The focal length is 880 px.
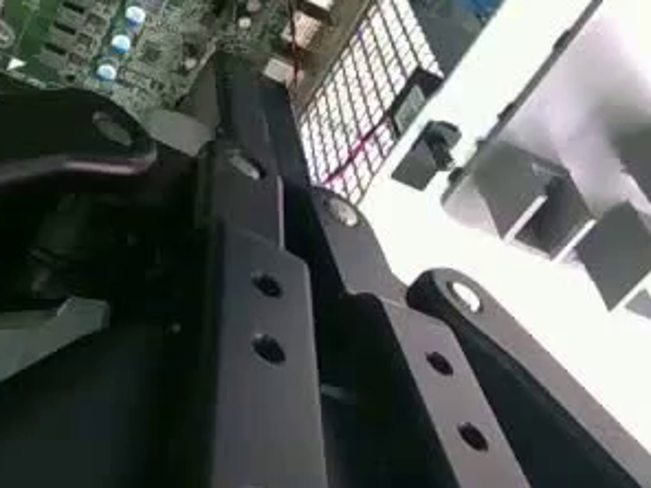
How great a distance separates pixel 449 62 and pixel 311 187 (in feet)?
0.29

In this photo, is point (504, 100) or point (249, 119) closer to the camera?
point (249, 119)

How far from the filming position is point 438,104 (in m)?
0.21

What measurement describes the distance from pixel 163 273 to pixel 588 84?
0.33 metres

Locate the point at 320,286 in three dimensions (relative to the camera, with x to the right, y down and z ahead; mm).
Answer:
(-1, 5, 118)

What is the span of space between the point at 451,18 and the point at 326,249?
12.2 cm

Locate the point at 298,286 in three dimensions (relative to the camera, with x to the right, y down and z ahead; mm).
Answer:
(-3, 5, 101)

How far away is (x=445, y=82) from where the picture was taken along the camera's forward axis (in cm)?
20.7

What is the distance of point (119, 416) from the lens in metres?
0.08

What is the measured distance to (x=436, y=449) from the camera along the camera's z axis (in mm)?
86

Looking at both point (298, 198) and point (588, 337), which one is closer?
point (298, 198)

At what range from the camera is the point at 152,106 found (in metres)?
0.37

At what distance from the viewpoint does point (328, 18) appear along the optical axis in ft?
1.10

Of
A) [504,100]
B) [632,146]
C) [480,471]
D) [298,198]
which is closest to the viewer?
[480,471]

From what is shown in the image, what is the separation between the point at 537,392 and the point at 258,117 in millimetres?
62

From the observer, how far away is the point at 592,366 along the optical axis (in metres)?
0.52

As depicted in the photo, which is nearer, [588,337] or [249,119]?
[249,119]

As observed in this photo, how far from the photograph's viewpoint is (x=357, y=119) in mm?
285

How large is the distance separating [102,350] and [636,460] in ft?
0.21

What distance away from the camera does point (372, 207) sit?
0.23 meters

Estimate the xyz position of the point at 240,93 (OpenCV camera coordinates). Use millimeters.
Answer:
(-15, -26, 151)

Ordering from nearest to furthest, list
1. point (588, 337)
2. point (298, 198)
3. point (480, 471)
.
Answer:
point (480, 471) → point (298, 198) → point (588, 337)

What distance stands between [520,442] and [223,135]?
62 millimetres
